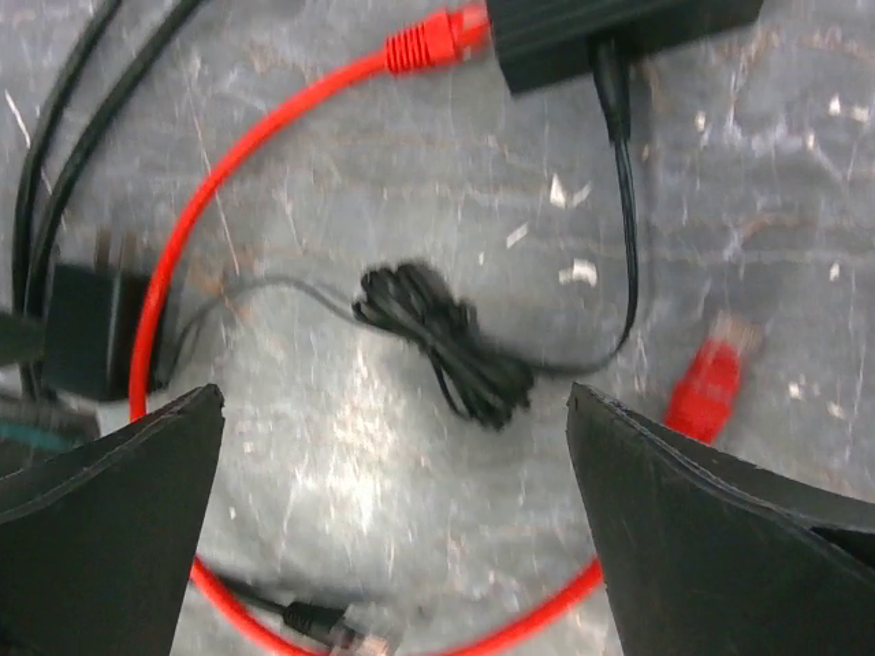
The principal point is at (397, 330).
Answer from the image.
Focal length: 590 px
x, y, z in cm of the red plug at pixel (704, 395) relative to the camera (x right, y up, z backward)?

(8.2, -1.7, -15.7)

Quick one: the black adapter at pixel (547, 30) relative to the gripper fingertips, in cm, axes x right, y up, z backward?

(3.9, 9.3, 0.0)

